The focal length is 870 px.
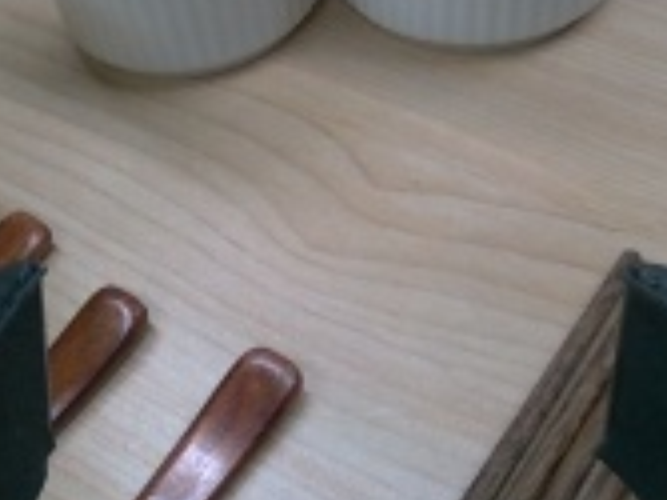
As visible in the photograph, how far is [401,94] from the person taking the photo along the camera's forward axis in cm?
24.6

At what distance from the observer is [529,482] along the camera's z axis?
17.0 cm

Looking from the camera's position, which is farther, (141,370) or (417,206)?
(417,206)

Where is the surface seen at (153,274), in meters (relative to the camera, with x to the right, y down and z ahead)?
(-0.045, 0.006, 0.214)

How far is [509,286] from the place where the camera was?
0.203m

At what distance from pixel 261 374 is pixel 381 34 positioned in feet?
0.404

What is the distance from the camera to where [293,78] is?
254 millimetres

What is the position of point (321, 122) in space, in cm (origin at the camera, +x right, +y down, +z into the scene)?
(-0.4, -3.5, 24.2)

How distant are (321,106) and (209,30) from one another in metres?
0.038

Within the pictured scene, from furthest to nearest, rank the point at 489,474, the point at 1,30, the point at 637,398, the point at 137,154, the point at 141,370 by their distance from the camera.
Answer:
the point at 1,30 → the point at 137,154 → the point at 141,370 → the point at 489,474 → the point at 637,398

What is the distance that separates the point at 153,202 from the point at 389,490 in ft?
0.328

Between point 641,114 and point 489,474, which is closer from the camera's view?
point 489,474

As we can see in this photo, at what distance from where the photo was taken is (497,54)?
9.93 inches

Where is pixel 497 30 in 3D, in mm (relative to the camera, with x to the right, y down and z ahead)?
(44, -60, 242)

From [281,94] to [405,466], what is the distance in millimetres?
118

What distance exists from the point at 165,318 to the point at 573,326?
0.093 m

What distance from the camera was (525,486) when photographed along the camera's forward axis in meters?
0.170

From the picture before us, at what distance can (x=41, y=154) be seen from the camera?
0.244 metres

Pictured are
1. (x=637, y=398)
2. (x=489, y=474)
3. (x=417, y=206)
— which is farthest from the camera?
(x=417, y=206)

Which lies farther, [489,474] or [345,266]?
[345,266]

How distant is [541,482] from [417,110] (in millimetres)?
111

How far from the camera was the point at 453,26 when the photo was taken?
0.242 meters

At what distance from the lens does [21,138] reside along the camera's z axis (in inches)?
9.78
